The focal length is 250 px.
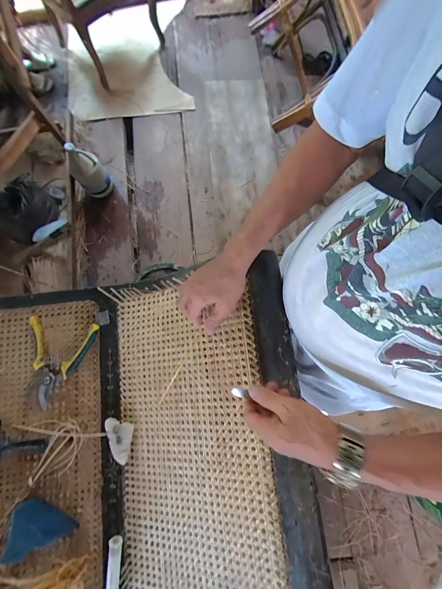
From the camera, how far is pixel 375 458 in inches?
10.28

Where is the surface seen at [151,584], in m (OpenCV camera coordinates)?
(-0.124, 0.517, 0.446)

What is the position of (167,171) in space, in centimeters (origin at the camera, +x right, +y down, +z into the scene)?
(-31.1, -71.2, 144.5)

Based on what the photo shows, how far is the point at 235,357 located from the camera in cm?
43.6

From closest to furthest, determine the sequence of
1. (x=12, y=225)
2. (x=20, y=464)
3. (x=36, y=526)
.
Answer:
(x=36, y=526), (x=20, y=464), (x=12, y=225)

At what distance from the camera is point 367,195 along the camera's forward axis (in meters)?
0.278

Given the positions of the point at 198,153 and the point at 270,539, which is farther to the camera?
the point at 198,153

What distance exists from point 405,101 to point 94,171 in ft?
4.595

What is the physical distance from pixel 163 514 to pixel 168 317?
356 mm

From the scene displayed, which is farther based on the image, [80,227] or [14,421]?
[80,227]

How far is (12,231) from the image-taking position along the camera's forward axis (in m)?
1.285

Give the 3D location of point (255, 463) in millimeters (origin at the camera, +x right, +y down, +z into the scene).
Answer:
(55, 269, 398)

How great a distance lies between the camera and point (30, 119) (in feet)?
3.734

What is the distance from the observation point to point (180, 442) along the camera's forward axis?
0.459m

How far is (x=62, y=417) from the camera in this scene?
508 millimetres

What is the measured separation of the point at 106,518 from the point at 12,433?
0.808 feet

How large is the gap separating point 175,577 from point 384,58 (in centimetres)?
76.5

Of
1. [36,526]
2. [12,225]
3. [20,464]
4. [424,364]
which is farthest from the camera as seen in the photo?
[12,225]

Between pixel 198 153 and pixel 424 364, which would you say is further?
pixel 198 153

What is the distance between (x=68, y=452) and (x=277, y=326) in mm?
476

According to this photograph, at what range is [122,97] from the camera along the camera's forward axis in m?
1.619

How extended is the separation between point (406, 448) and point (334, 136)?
37.1cm

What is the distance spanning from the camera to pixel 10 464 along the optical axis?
48.8 centimetres
